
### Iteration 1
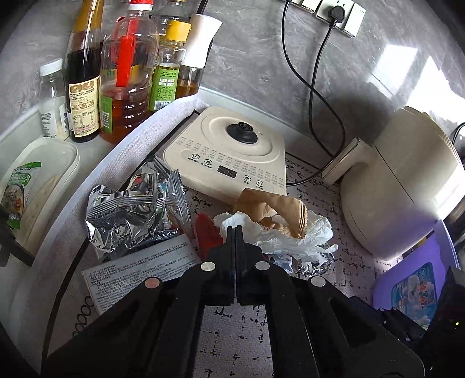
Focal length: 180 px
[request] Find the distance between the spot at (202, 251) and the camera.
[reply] Roughly 14.2 centimeters.
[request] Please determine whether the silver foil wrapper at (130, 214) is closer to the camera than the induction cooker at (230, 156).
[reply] Yes
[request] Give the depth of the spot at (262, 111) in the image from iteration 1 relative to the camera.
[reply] Looks like 36.0 centimeters.
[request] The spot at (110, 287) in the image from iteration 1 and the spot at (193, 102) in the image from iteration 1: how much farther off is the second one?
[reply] Something like 21.6 centimeters.

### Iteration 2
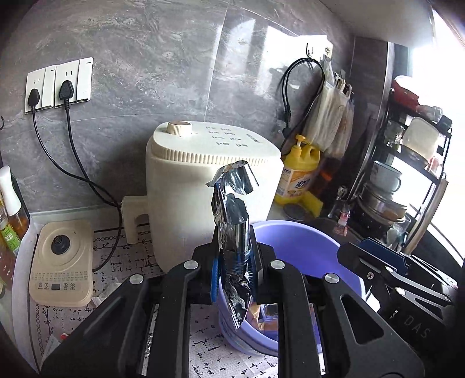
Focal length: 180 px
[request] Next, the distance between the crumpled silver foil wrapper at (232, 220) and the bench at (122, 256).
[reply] About 35.0 centimeters, straight-line.
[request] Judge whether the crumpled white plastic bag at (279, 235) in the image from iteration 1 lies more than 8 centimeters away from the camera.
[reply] Yes

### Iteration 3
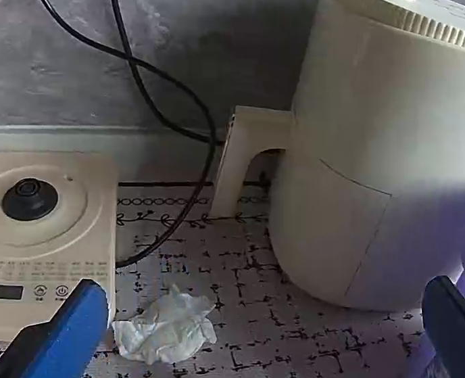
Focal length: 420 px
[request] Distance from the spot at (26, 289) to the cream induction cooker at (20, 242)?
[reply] Just about 5.3 centimeters.

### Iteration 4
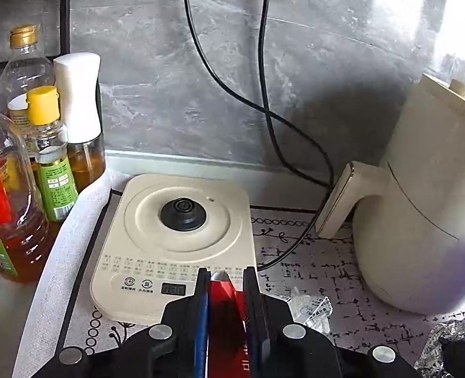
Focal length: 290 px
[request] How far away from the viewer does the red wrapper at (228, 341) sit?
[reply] Somewhere near 9.9 centimeters.
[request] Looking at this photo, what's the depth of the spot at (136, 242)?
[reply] The camera is 31.1 centimeters from the spot at (136, 242).
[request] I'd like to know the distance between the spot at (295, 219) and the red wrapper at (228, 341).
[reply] The distance is about 34.3 centimeters.
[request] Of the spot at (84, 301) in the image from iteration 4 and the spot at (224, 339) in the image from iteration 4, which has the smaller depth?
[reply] That would be the spot at (224, 339) in the image from iteration 4.
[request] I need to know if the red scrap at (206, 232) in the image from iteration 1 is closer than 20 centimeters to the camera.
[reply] Yes
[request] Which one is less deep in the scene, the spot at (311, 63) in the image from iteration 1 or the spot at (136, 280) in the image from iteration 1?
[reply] The spot at (136, 280) in the image from iteration 1 is closer.
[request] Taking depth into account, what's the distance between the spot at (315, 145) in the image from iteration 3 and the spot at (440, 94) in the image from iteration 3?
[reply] Best guess: 10.2 centimeters.
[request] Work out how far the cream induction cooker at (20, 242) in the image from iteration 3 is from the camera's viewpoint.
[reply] Its depth is about 32.5 centimeters.
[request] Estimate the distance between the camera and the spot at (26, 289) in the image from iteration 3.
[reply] Estimated at 29.0 centimeters.
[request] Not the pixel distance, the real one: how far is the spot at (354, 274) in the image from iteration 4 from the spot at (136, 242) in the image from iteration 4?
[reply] 27.7 centimeters
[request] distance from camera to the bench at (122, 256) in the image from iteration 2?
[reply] 31.1 centimeters, roughly.
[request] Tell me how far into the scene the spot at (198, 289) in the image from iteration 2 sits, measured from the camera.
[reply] Approximately 6.8 centimeters.
